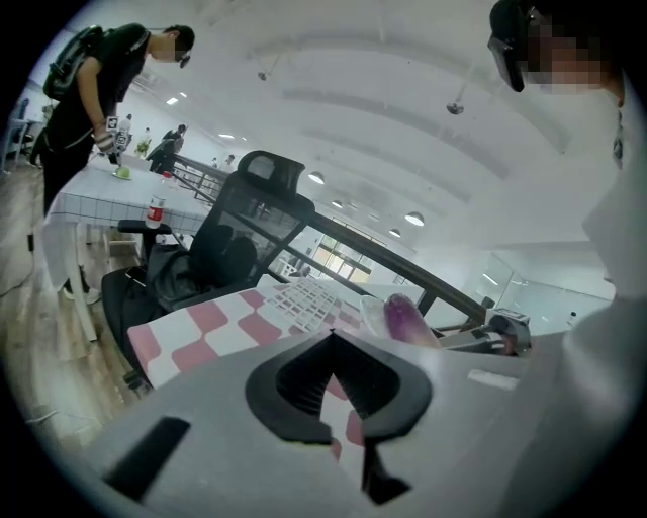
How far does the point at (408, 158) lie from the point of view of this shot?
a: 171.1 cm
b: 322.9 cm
b
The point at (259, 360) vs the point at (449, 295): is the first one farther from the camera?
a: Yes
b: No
b
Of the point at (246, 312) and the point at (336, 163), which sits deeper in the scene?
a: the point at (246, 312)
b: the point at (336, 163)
b
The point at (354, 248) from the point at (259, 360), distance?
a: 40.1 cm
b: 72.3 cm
b
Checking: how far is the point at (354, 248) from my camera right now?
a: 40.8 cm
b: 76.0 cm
b
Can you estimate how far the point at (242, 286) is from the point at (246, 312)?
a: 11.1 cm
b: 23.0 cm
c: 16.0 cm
a
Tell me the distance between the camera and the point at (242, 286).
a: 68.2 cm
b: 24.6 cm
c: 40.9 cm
c
